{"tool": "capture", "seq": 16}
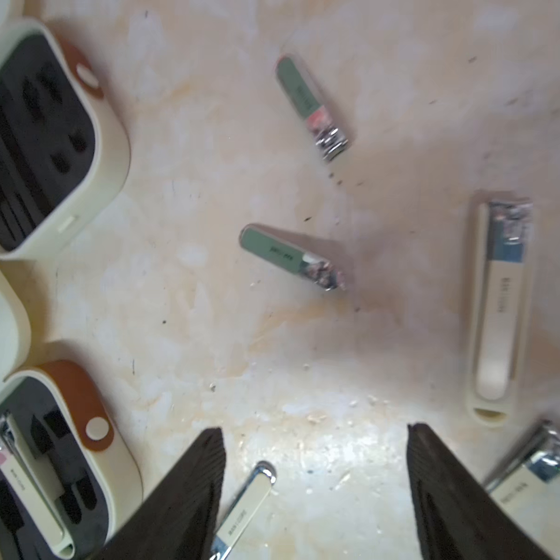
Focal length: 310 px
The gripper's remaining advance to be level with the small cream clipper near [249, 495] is 4 centimeters.
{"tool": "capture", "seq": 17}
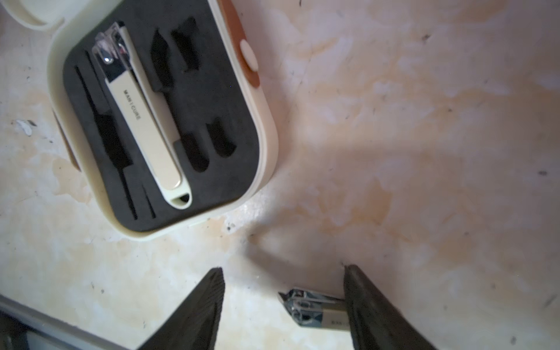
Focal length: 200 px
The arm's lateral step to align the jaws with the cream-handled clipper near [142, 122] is 7 centimeters to the left.
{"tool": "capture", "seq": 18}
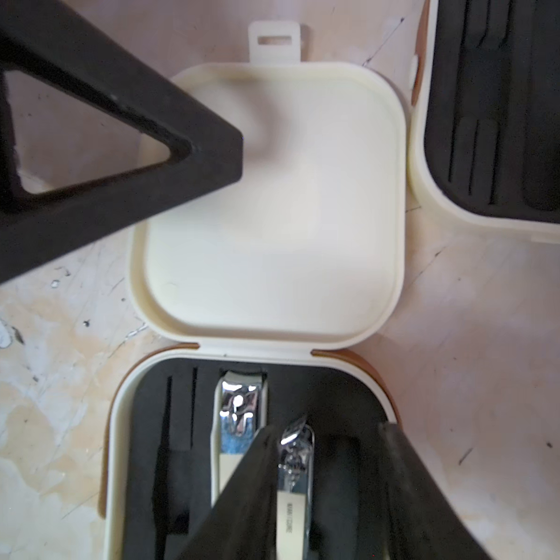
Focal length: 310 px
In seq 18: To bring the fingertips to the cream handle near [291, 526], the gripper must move 1 centimeter to the left, 4 centimeters down and 0 centimeters forward.
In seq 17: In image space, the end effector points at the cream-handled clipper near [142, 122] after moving up.
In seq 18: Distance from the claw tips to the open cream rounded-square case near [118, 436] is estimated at 8 centimeters.
